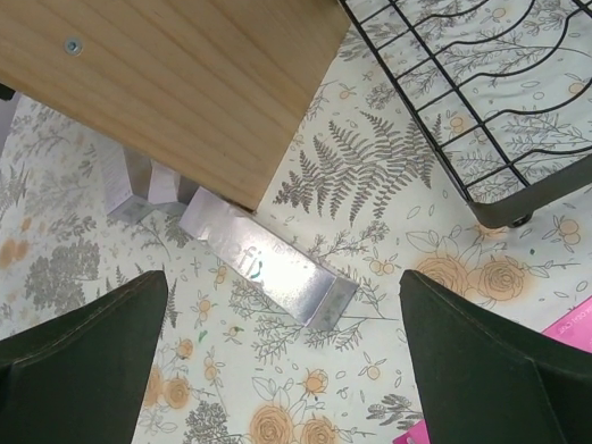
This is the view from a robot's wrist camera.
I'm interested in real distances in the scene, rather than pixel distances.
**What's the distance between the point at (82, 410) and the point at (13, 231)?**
66.9 cm.

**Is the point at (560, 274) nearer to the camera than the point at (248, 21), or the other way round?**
The point at (560, 274).

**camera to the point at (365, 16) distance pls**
40.9 cm.

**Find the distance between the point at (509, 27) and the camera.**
33.2 cm.

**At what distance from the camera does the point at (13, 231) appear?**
64.2 cm.

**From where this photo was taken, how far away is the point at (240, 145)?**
36.9 cm.

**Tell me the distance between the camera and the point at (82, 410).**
8.8 cm.

